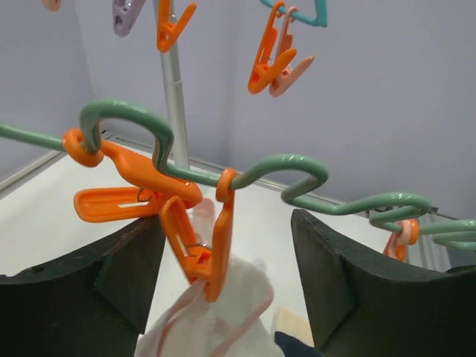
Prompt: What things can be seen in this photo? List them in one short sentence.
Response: In view are orange and pink clips, a green hanger-like frame, some pale cloth-like material, a light-coloured pole, a pale wall and two dark gripper fingers.

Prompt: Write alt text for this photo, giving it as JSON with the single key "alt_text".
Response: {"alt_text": "Two dark gripper fingers in front of a green hanging frame with orange clips, with pale cloth-like material below and a plain wall behind."}

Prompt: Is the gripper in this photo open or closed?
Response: The gripper is open, with a gap between its two dark fingers.

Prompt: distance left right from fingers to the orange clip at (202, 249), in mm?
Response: 10 left

